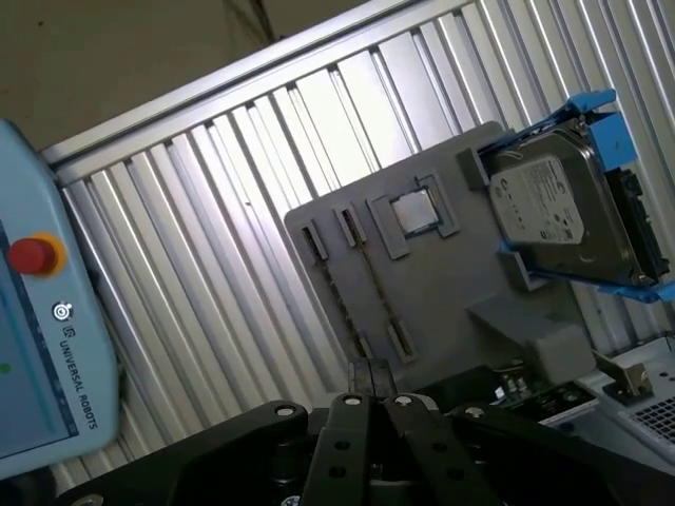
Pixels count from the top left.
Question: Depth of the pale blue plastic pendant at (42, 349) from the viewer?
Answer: 345 mm

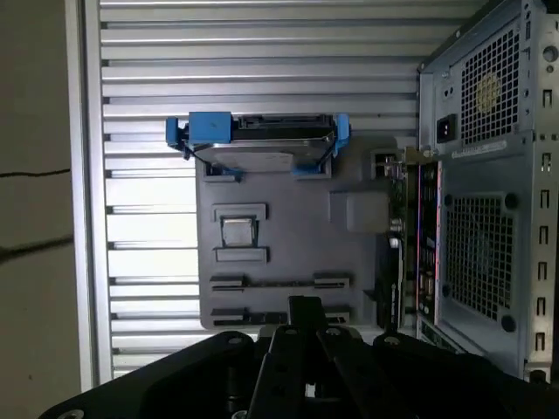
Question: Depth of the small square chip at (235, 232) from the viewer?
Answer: 362 mm

